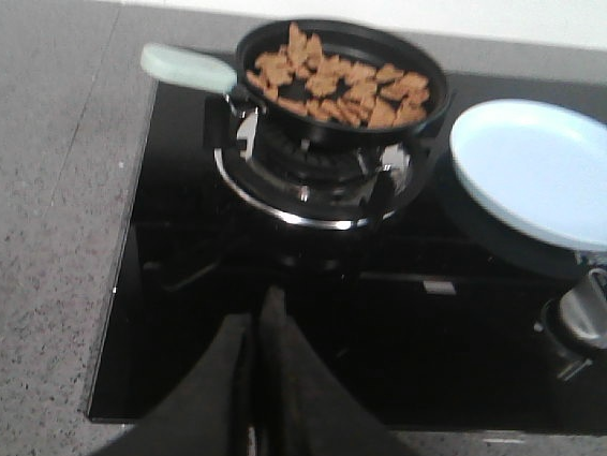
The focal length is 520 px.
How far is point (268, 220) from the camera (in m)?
0.400
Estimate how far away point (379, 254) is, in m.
0.388
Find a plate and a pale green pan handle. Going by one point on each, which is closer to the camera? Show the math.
Plate: at (529, 160), depth ≈ 47.9 cm
Pale green pan handle: at (172, 64), depth ≈ 32.3 cm
Comparison: 32.3 < 47.9
Answer: pale green pan handle
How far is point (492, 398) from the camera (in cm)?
31.9
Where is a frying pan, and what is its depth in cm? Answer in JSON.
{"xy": [374, 47], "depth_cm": 45.0}
